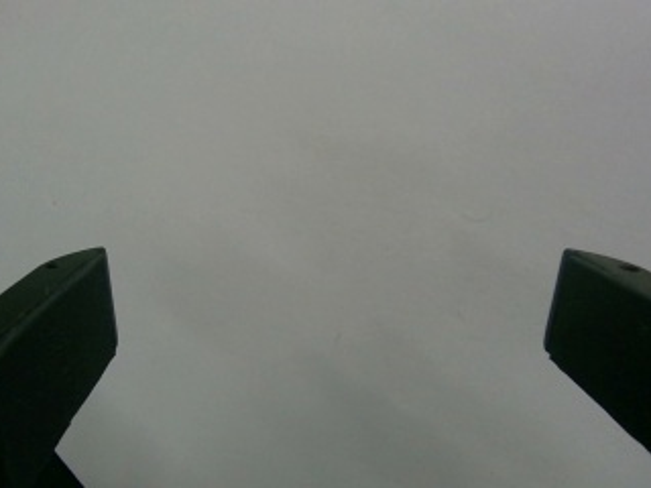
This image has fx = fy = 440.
What's the distance between the spot at pixel 127,417 and the spot at pixel 617,316 (centimetres)? Tell me briefly. -> Just about 15.6 centimeters.
How far from the spot at pixel 381,377 is the spot at pixel 499,421 (centimetres)? Tell me briefly. -> Estimated: 4.2 centimeters.
The spot at pixel 178,104 or the spot at pixel 499,421, farther from camera? Tell me briefly. -> The spot at pixel 178,104 is farther.
